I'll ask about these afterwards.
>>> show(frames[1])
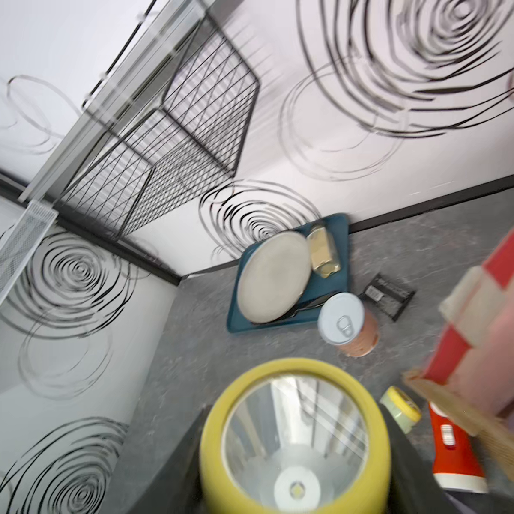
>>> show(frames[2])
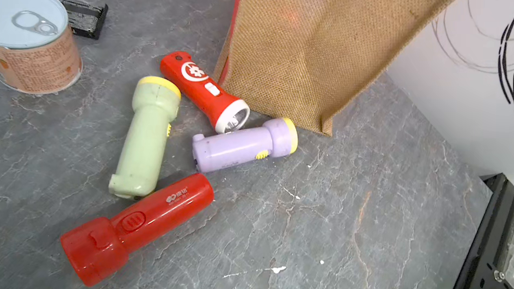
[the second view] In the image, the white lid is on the left.
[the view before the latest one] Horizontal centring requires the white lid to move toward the left.
